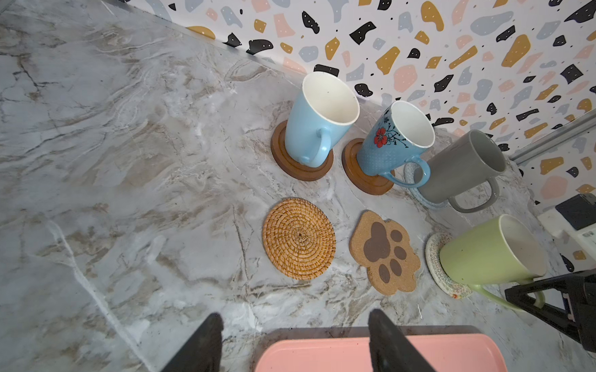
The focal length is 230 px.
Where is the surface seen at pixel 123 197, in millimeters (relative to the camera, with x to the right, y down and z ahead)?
(-196, 13, 253)

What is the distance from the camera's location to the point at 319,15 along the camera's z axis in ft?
1.379

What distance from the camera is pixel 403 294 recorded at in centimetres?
33.7

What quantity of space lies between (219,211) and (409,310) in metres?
0.298

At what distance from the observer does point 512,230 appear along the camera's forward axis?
329mm

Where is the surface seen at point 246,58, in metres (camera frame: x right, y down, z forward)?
(-0.097, -0.224, 0.434)

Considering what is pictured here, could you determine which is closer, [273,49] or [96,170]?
[96,170]

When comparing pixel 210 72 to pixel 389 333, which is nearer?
pixel 389 333

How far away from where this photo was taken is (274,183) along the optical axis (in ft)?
1.103

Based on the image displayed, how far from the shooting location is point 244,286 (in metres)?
0.260

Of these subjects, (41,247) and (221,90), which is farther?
(221,90)

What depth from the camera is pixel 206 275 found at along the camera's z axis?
0.251m

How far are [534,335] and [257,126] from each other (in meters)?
0.594

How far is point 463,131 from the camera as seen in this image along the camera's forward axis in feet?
2.139

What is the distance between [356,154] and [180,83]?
1.006 feet

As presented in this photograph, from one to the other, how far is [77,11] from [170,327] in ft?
1.434

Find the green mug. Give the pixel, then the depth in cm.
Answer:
(484,259), 31.6 cm

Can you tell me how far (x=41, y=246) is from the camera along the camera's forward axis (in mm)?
209
